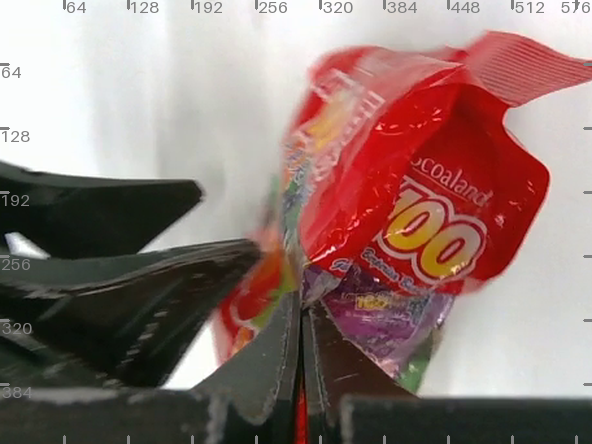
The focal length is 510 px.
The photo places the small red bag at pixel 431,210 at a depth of 6 inches.
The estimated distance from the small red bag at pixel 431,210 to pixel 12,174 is 7 inches.
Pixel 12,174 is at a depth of 9 inches.
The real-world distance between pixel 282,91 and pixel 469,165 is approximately 6 inches.
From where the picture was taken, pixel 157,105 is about 13 inches away.
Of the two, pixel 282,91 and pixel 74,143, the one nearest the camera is pixel 282,91.
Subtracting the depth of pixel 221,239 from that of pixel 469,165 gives -6 inches.
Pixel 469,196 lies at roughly 6 inches from the camera.
